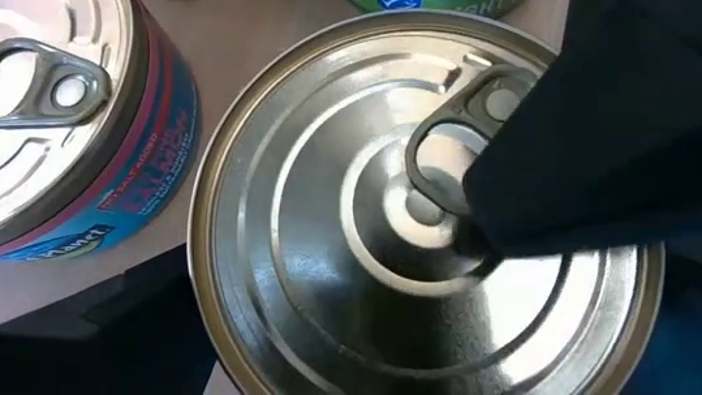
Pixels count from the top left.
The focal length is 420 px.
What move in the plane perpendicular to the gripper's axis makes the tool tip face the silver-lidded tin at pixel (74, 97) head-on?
Left by 6.9 centimetres and up by 4.0 centimetres

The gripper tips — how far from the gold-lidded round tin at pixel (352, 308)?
Approximately 3.3 centimetres

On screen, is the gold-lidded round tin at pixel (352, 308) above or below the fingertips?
Below

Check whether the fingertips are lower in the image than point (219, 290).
No

